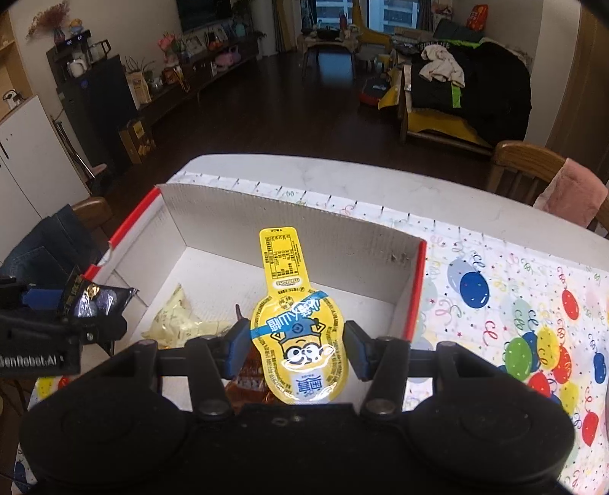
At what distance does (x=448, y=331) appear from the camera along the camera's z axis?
0.27 meters

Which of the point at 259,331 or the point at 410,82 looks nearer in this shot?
the point at 259,331

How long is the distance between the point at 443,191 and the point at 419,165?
138.3 cm

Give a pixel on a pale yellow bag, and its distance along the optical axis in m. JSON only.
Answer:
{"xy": [179, 320], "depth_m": 0.247}

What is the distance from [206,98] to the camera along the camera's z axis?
8.528ft

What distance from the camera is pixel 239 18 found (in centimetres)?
293.6

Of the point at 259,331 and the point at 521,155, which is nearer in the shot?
the point at 259,331

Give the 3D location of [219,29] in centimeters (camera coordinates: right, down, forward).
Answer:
(-106.0, -307.5, 276.5)

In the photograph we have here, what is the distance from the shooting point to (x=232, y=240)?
31.4cm

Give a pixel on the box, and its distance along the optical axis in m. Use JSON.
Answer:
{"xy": [305, 225], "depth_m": 0.253}

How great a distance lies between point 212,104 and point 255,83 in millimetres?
628

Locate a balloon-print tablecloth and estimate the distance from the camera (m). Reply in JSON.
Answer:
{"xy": [514, 305], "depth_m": 0.275}

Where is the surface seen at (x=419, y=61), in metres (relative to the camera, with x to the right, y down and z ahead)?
(0.740, -1.214, 1.313)

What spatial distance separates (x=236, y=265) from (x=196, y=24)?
12.142 ft

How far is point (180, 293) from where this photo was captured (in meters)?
0.28

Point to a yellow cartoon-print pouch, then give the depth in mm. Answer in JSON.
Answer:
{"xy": [301, 343], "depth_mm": 140}

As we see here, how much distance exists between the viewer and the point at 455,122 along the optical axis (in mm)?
1446

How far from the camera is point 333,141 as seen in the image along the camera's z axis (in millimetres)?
1818

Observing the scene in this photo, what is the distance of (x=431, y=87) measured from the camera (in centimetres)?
128.8

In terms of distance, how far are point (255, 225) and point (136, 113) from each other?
229.3 centimetres

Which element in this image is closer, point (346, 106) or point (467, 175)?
point (467, 175)
